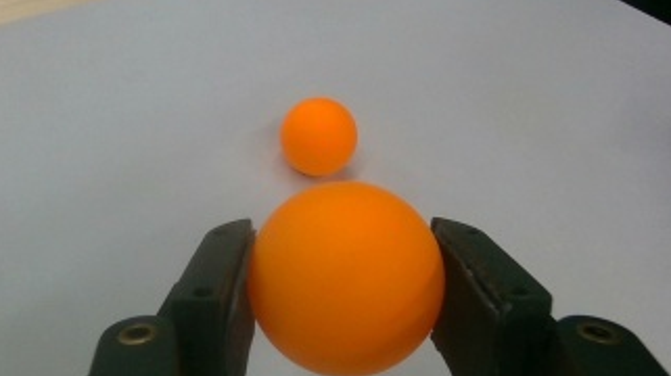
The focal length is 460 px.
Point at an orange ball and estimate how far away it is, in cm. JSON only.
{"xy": [345, 278], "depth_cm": 6.8}
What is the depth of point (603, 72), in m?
0.36
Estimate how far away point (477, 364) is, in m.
0.07
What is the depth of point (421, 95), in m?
0.30
